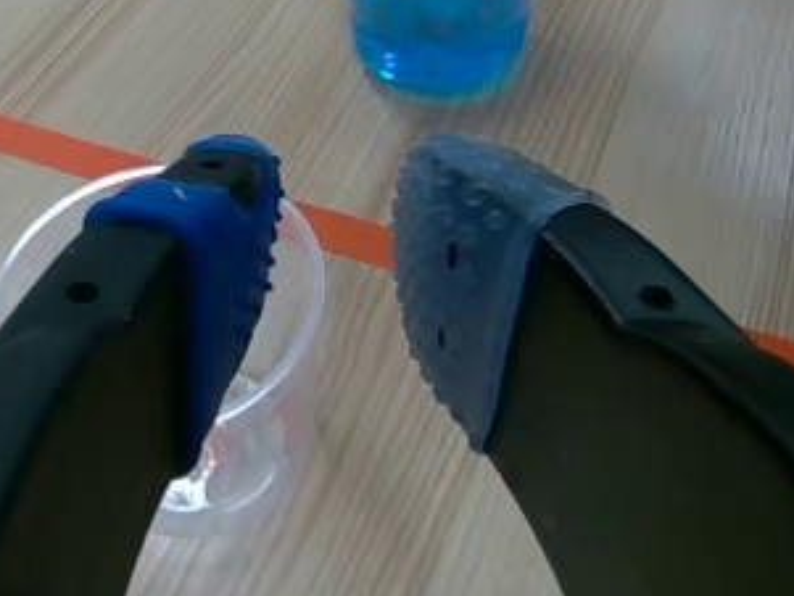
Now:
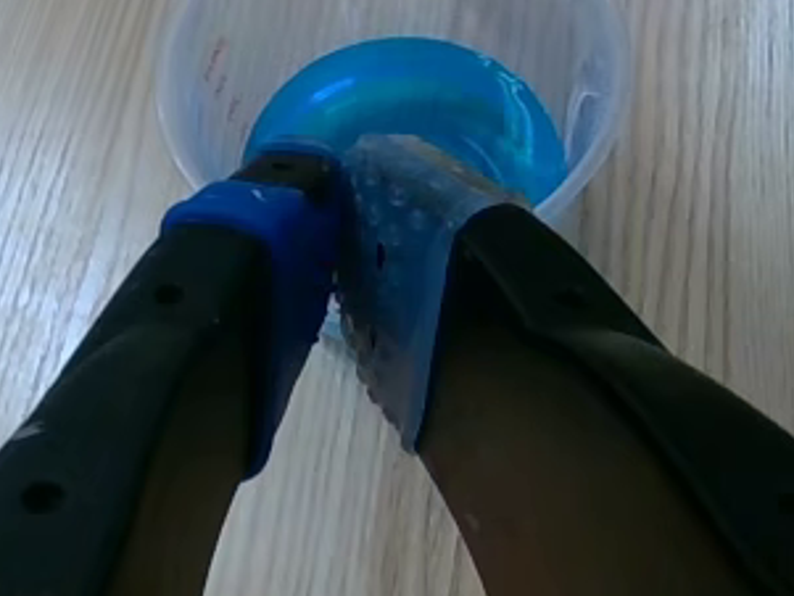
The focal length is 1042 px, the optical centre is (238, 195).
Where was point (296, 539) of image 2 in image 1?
[333, 170]
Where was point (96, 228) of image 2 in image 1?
[255, 29]
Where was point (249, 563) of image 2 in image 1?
[303, 176]
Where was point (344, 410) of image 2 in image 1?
[378, 121]
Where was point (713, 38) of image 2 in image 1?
out of view
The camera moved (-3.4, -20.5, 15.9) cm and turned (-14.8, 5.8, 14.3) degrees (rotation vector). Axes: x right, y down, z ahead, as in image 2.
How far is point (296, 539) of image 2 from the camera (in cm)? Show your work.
Match in image 1: (333, 170)
Lens distortion: small
Without the rotation = (333, 170) rotated by (14.8, -5.8, -14.3) degrees = (186, -115)
Parallax in y = -115 - 539 = -654 px
Pixels from centre = -115 - 195 = -310 px
Depth = (focal length · move down - pixels from centre · move ahead) / parallax = (1042 · (-20.5) - (-310) · 15.9) / (-654) = (-21361 - (-4929)) / (-654) = -16432 / (-654) = 25.1 cm
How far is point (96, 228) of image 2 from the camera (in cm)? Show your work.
Match in image 1: (255, 29)
Lens distortion: small
Without the rotation = (255, 29) rotated by (14.8, -5.8, -14.3) degrees = (66, -250)
Parallax in y = -250 - 228 = -478 px
Pixels from centre = -250 - 195 = -445 px
Depth = (focal length · move down - pixels from centre · move ahead) / parallax = (1042 · (-20.5) - (-445) · 15.9) / (-478) = (-21361 - (-7075.5)) / (-478) = -14285.5 / (-478) = 29.9 cm
